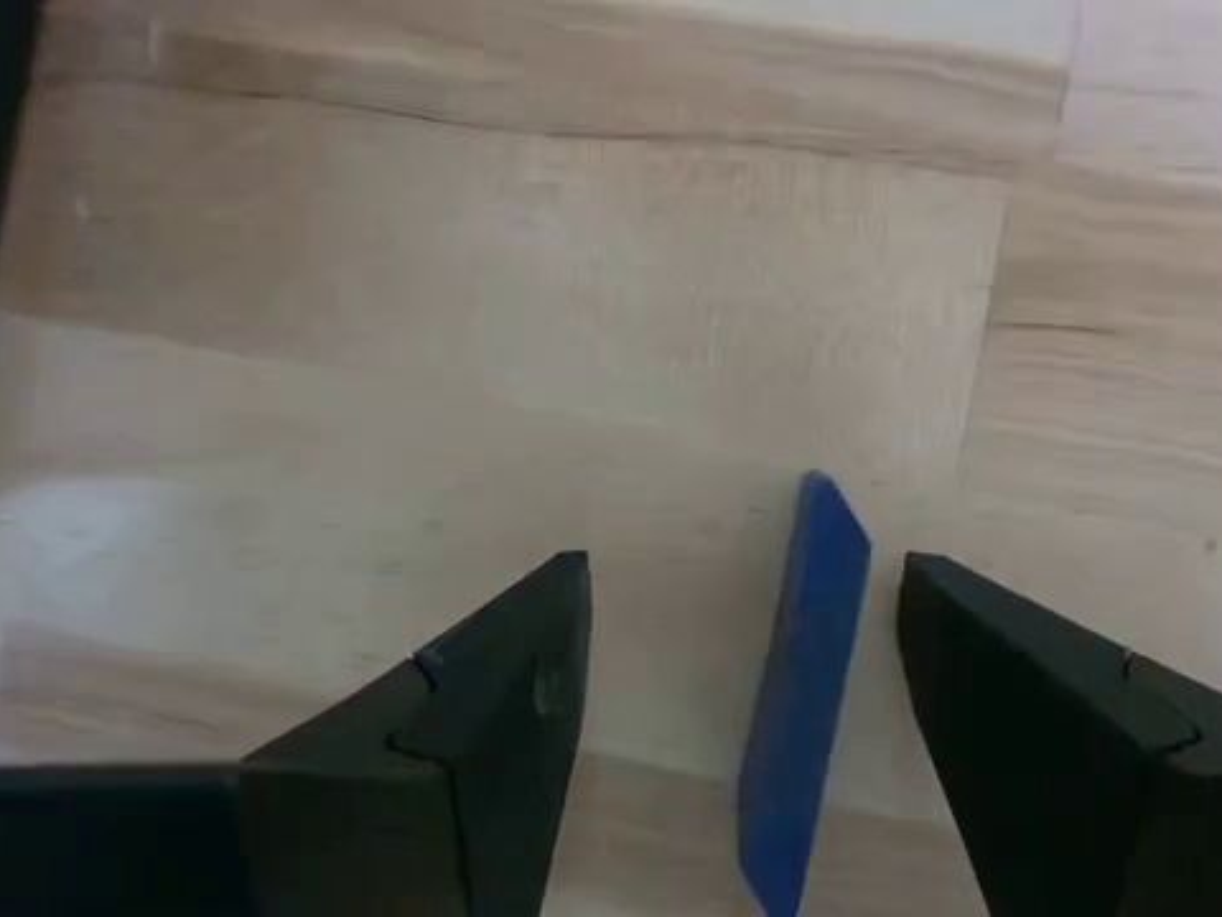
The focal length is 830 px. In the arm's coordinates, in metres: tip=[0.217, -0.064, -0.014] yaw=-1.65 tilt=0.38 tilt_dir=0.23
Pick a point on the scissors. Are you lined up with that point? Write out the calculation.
Scissors: at (803, 673)
Going straight down, the gripper lands at: (762, 591)
Gap right in the image ≈ 0.005 m
Gap up in the image ≈ -0.008 m
Image right, in the arm's axes = (cos(yaw), sin(yaw)) = (cos(-1.65), sin(-1.65)) = (-0.079, -0.997)
Image up, in the arm's axes = (-sin(yaw), cos(yaw)) = (0.997, -0.079)
Move = gap right · image right + gap up · image up = 0.005 · (-0.079, -0.997) + (-0.008) · (0.997, -0.079) = (-0.008, -0.004) m
New position = tip + move = (0.217, -0.064) + (-0.008, -0.004) = (0.209, -0.068) m
Distance to move = √((-0.008)² + (-0.004)²) = 0.009 m
Lined up (within 0.02 m)? 0.009 < 0.02, so yes
